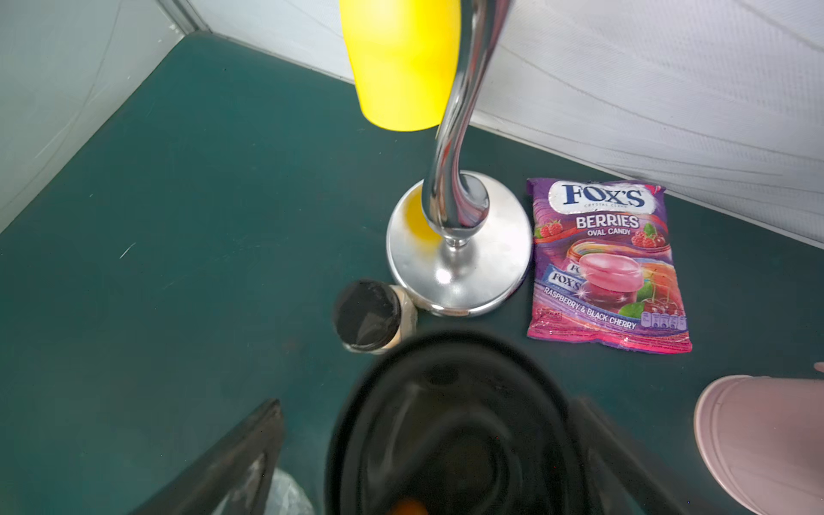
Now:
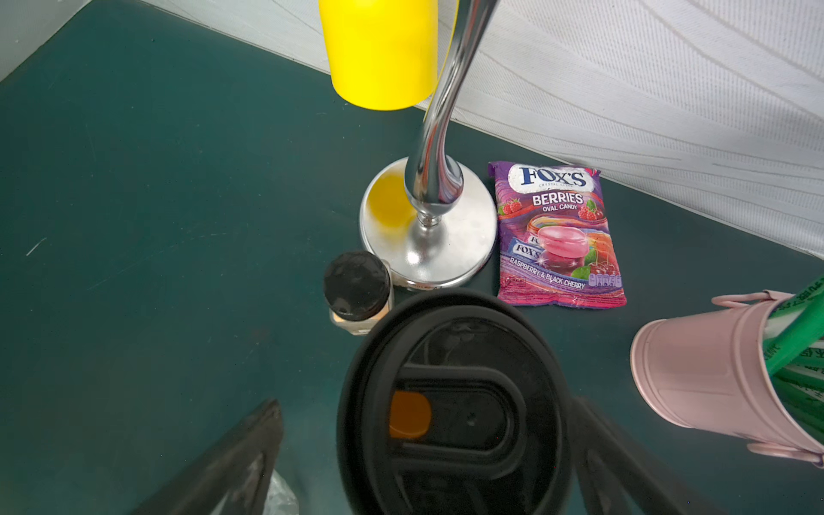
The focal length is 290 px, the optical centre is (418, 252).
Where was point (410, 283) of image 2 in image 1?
[434, 308]
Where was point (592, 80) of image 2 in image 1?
[655, 85]
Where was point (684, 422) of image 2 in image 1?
[766, 512]
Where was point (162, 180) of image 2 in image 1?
[221, 194]
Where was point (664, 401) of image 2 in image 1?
[736, 482]
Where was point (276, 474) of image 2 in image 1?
[292, 481]
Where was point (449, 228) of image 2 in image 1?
[479, 250]
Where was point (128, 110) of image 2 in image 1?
[200, 132]
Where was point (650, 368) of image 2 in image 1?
[720, 437]
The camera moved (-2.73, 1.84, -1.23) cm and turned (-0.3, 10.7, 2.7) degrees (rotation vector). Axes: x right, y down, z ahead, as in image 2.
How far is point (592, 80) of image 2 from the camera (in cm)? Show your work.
Same point in image 1: (655, 85)
Lens distortion: small, but non-square pixels can throw off triangulation
Depth by eye ≈ 28.7 cm
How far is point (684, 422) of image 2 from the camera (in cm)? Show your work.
Same point in image 1: (766, 512)
Lens distortion: small, but non-square pixels can throw off triangulation
Depth by eye ≈ 26.1 cm
